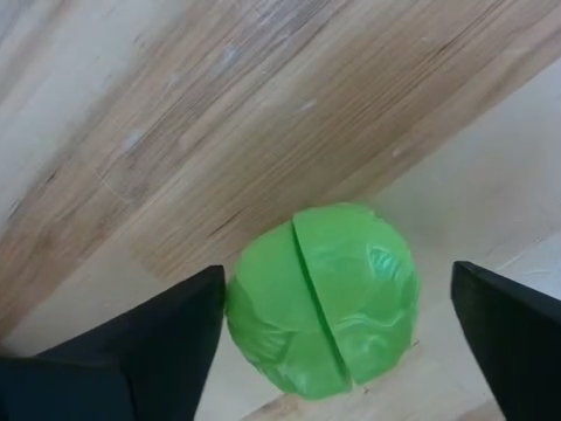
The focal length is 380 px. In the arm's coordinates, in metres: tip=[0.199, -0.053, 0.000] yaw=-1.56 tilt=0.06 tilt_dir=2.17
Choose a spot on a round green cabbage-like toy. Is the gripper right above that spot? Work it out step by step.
Round green cabbage-like toy: at (325, 285)
Going straight down, the gripper lands at: (336, 280)
Gap right in the picture: about -0.004 m
Gap up in the picture: about 0.010 m
Picture right, in the arm's axes = (cos(yaw), sin(yaw)) = (cos(-1.56), sin(-1.56)) = (0.011, -1.000)
Picture up, in the arm's axes = (-sin(yaw), cos(yaw)) = (1.000, 0.011)
Move = gap right * picture right + gap up * picture up = -0.004 * (0.011, -1.000) + 0.010 * (1.000, 0.011) = (0.010, 0.004) m
Target = tip + move = (0.199, -0.053) + (0.010, 0.004) = (0.209, -0.049) m
Length of the move = sqrt(0.010^2 + 0.004^2) = 0.011 m
Lined up (within 0.02 m)? 0.011 < 0.02, so yes
